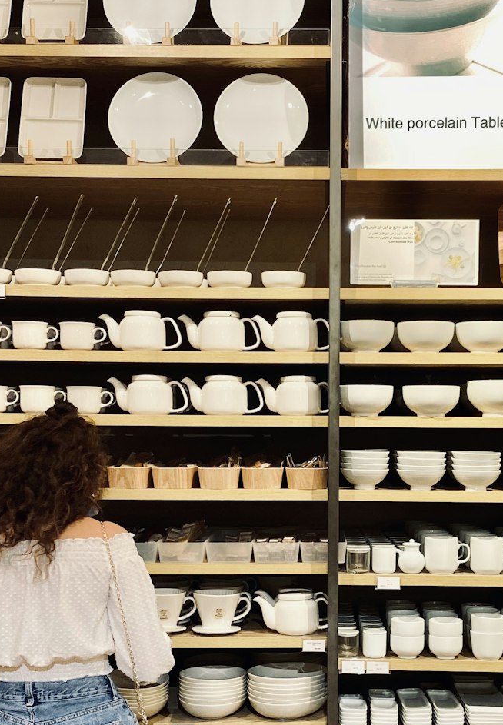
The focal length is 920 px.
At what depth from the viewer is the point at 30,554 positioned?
1.92 metres

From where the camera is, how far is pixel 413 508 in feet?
9.83

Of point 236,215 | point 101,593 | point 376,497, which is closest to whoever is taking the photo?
point 101,593

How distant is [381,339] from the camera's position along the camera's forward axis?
8.27ft

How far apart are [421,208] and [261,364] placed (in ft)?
2.33

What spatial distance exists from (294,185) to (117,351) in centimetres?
68

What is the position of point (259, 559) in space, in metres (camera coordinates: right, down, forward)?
(0.02, 0.54, 2.52)

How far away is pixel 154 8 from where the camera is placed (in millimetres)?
2593

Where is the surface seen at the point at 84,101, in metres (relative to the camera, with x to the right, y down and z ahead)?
(-0.48, -0.74, 2.61)

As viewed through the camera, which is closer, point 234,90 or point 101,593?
point 101,593

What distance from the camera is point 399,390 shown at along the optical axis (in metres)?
2.96

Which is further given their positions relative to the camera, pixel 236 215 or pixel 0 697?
pixel 236 215

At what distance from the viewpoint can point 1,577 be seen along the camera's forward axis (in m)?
1.93

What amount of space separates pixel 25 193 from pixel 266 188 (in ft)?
2.35

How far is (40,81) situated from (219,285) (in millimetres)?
788

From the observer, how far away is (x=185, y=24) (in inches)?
102

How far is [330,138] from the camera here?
2.42 metres

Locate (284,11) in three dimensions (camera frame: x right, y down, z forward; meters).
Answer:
(0.09, -0.98, 2.57)

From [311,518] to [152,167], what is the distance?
1.22 meters

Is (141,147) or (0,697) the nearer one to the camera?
(0,697)

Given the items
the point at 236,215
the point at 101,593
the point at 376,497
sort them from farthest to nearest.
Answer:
the point at 236,215 → the point at 376,497 → the point at 101,593

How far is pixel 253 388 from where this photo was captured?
106 inches

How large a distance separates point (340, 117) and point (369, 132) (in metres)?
0.14
